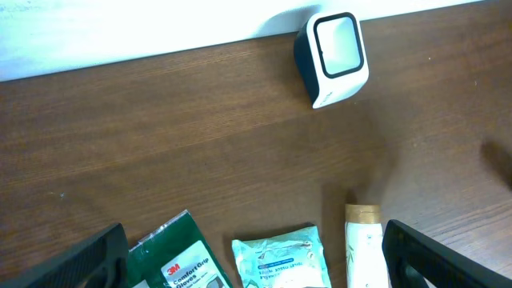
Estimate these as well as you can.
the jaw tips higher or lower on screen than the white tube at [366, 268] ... higher
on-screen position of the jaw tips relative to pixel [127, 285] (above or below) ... above
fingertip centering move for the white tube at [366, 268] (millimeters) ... right by 151, then down by 237
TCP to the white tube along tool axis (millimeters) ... 173
